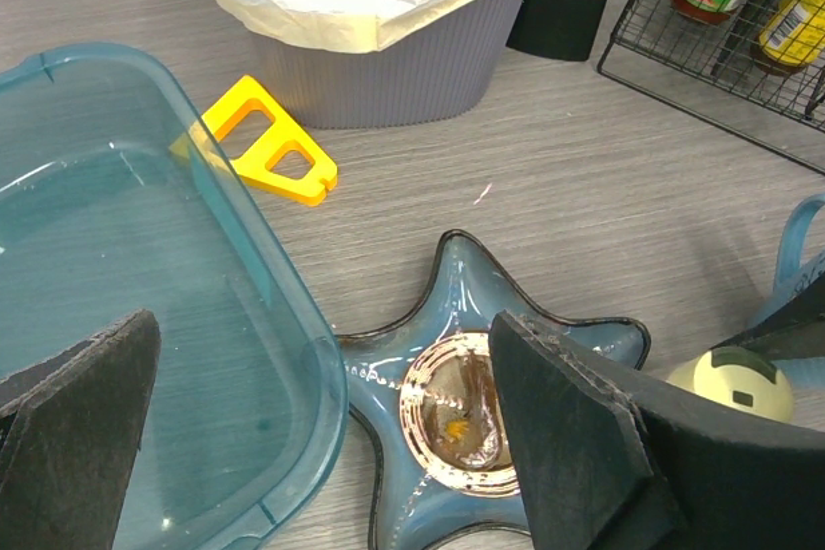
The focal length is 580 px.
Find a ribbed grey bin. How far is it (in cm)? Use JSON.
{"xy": [408, 83], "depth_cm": 43.6}
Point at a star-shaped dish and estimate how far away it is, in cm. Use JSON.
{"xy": [420, 374], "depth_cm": 38.5}
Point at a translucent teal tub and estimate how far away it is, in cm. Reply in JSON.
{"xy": [15, 220], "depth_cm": 45.6}
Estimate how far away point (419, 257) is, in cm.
43.5
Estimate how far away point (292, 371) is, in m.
0.396
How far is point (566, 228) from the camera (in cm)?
44.4
